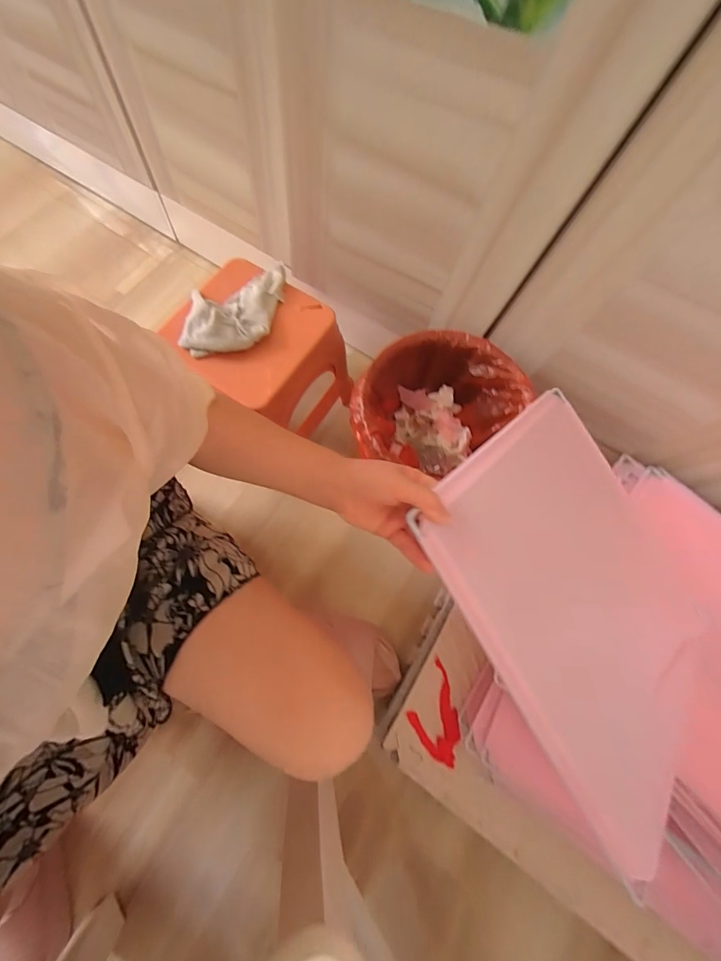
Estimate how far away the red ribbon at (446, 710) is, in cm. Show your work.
Endpoints: (436, 657), (452, 769)
Real size ~ 17.2 cm
Size in pixels = sqrt((452 - 436)**2 + (769 - 657)**2) = 113 px
Focal length ~ 390 px
Depth = focal length * real size / size in pixels = 390 * 17.2 / 113 = 59.4 cm
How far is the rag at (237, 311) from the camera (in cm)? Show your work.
Endpoints: (179, 335), (281, 301)
Real size ~ 16.5 cm
Size in pixels = sqrt((281 - 179)**2 + (335 - 301)**2) = 108 px
Depth = focal length * real size / size in pixels = 390 * 16.5 / 108 = 59.6 cm
